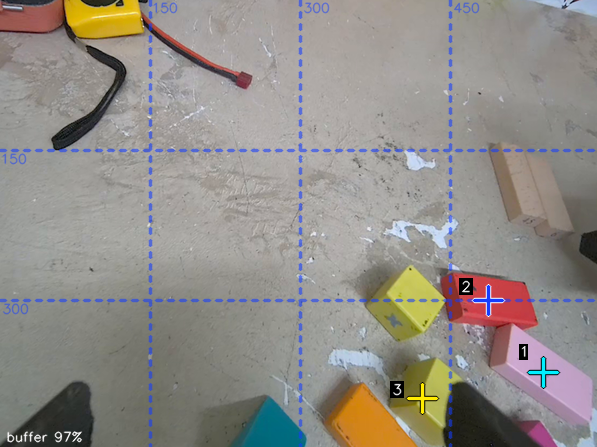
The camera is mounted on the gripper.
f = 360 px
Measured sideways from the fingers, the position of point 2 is 15.6 cm right.
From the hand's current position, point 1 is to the right.
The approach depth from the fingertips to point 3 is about 6.6 cm.
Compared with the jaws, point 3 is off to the right.
